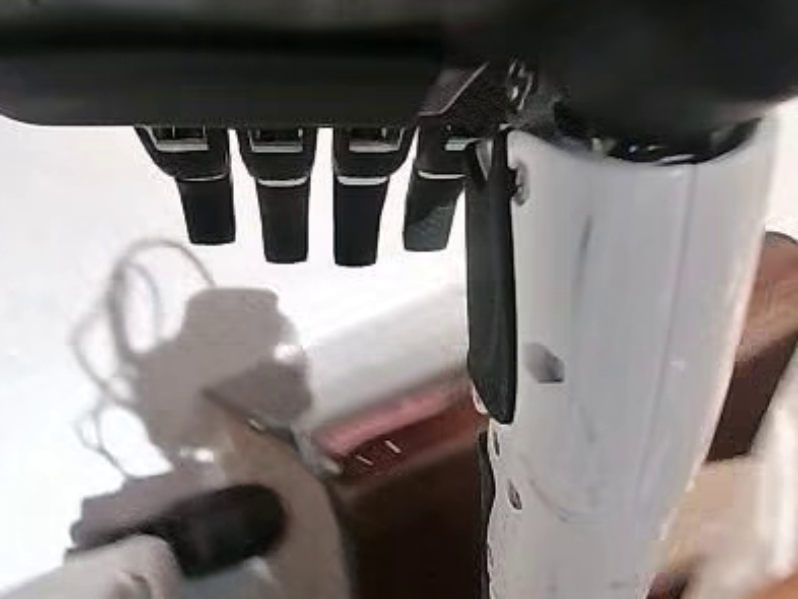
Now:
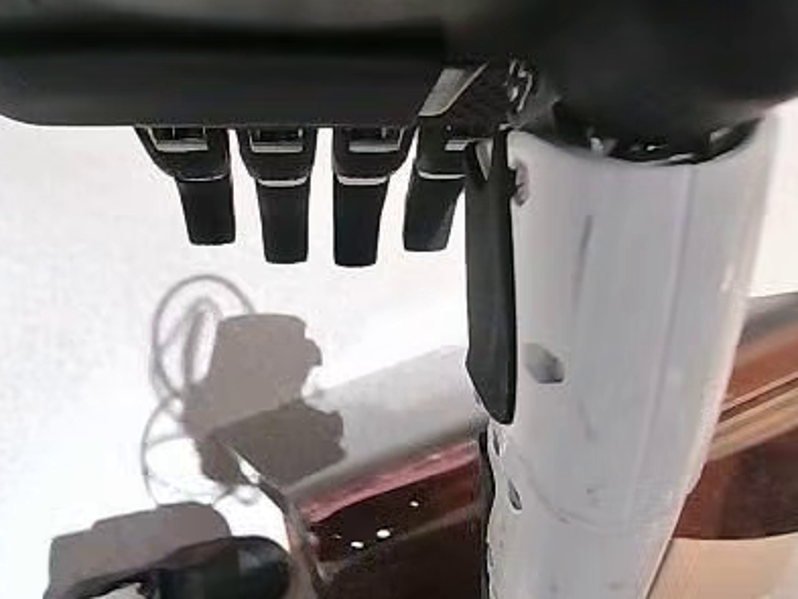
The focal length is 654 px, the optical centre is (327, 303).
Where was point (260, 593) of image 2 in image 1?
[256, 538]
